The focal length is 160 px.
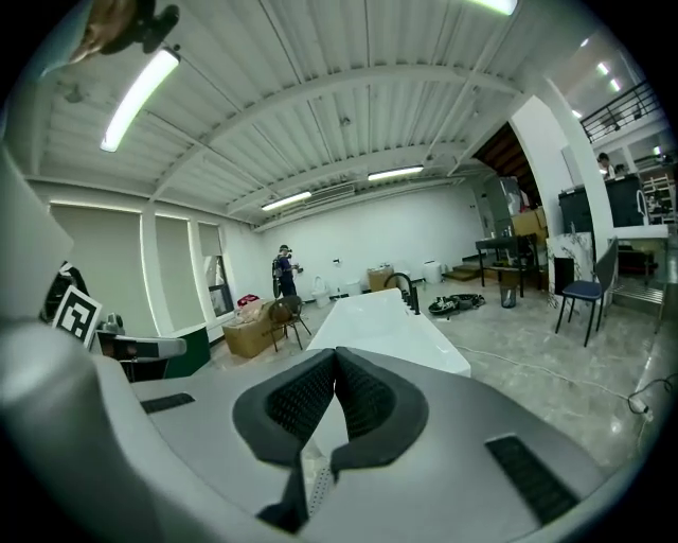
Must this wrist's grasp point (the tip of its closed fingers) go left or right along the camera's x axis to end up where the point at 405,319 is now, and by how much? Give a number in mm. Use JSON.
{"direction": "right", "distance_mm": 508}

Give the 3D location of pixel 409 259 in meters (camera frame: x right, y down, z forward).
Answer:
(2.024, -0.245, 4.146)

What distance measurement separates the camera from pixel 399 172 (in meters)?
2.880

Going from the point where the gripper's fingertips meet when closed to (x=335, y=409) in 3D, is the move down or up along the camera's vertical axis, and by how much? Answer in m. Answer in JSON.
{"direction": "down", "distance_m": 0.511}

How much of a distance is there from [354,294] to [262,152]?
11.204 feet

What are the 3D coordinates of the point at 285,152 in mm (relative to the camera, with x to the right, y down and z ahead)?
(-808, -1869, 2178)

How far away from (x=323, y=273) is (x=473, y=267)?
4.038 metres

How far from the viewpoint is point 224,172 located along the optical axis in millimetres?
2125

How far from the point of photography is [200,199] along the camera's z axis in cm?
249.8

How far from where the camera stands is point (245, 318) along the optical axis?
2153 mm

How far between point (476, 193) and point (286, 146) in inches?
211.95

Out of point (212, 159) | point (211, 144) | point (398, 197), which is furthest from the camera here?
point (398, 197)

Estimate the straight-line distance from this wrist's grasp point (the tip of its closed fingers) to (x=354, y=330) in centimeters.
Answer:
180.0

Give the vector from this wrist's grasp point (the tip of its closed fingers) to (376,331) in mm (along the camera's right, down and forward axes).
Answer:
(472, 666, 1608)

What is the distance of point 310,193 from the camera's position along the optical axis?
3202mm

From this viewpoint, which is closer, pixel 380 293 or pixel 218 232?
pixel 380 293

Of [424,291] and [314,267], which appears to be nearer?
[424,291]

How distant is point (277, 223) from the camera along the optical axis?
434.9cm

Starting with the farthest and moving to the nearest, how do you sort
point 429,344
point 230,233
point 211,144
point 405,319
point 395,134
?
point 230,233
point 395,134
point 211,144
point 405,319
point 429,344

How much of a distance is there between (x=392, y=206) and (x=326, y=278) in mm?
2774

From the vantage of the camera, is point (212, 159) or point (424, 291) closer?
point (212, 159)

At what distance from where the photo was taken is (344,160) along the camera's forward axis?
272.3 cm

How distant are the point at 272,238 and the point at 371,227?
299.0 cm

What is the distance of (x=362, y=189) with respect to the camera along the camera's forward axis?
13.699ft

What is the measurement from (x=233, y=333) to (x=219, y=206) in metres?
2.827

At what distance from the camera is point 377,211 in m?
4.246

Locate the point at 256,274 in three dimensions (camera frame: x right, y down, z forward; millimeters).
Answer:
(-2286, 173, 4351)
